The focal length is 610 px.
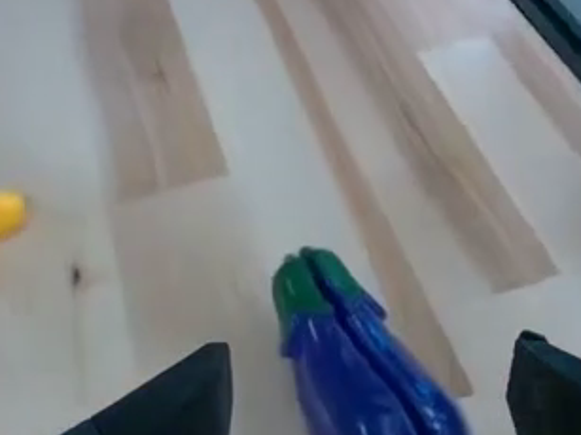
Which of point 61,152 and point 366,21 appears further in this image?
point 366,21

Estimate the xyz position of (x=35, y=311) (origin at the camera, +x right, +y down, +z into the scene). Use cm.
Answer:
(-7.7, 2.8, 18.5)

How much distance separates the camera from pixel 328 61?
9.88 inches

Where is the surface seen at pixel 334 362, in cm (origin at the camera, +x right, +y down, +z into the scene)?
(1.0, 3.4, 14.2)

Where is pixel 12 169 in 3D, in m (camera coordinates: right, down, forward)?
(-0.098, -0.017, 0.220)

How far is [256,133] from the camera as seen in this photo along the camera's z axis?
228mm

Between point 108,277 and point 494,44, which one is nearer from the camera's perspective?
point 108,277

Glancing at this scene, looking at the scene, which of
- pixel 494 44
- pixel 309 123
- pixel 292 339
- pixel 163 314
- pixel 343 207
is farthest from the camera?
pixel 494 44

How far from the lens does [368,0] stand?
10.82 inches

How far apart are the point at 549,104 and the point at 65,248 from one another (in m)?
0.182

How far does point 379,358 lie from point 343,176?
0.086 m

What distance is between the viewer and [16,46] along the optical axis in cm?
26.1

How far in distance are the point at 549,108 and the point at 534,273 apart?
7.6 cm

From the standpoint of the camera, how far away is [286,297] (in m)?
0.160

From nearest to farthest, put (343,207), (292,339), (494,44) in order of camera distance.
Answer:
(292,339) < (343,207) < (494,44)

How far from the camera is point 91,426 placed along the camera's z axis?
0.072 metres

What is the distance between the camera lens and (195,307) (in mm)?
185

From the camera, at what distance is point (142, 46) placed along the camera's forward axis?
0.259 m

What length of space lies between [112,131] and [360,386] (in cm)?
14.2

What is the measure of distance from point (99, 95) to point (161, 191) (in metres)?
0.057

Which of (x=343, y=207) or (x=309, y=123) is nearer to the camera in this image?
(x=343, y=207)

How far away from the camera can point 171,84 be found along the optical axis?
9.65 inches

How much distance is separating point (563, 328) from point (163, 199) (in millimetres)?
134
